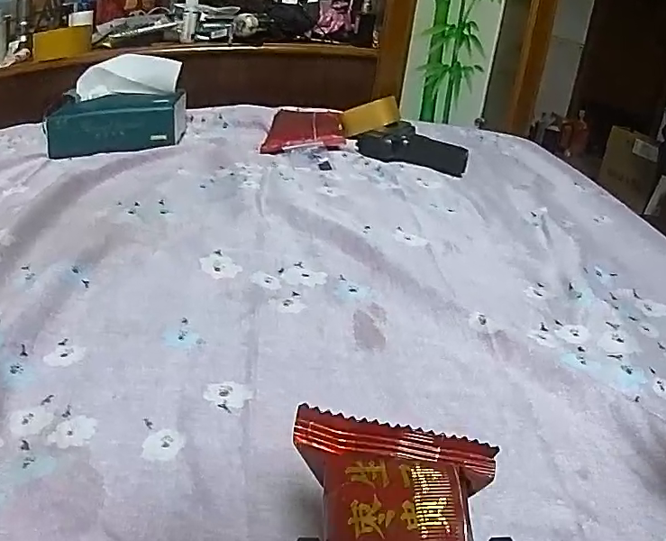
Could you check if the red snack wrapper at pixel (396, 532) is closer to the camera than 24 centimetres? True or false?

True

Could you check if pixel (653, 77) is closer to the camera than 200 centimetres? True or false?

False

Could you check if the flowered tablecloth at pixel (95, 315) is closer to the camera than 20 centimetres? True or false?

False

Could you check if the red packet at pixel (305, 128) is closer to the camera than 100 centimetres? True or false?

True

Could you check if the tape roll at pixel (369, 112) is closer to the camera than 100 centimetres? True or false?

True

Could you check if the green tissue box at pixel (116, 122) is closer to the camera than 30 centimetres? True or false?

False

